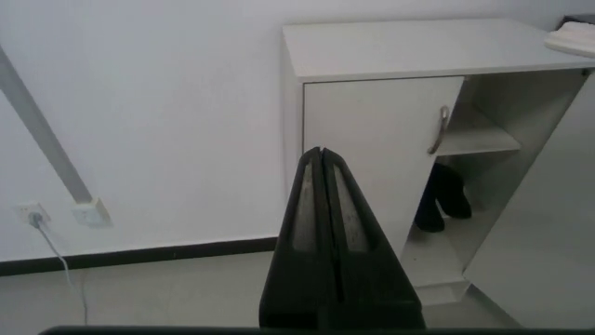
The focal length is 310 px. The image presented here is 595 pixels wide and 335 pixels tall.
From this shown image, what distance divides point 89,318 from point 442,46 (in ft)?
4.286

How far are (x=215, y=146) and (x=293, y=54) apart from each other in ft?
1.530

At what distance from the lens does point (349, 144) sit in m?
0.568

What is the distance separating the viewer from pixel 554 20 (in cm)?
81.4

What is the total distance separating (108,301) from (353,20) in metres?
1.241

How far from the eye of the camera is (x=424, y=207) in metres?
0.896

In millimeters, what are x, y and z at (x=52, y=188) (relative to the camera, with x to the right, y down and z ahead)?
(-764, 55, 948)

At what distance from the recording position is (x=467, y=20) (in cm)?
75.8

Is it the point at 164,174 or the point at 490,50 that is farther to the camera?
the point at 164,174

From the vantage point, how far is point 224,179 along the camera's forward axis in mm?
1007

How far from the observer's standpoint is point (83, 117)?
2.679 feet

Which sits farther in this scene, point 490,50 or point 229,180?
point 229,180

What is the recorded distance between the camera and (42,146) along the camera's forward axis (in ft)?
2.712

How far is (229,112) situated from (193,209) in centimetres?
41.2

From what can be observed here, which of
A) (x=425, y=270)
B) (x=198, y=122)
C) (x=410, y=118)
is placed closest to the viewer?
(x=410, y=118)

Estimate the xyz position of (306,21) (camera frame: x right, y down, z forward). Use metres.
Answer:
(0.024, -0.358, 0.732)

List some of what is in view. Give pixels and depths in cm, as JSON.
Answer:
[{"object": "cabinet", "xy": [372, 56], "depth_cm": 54.1}]

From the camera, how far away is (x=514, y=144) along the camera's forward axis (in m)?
0.773
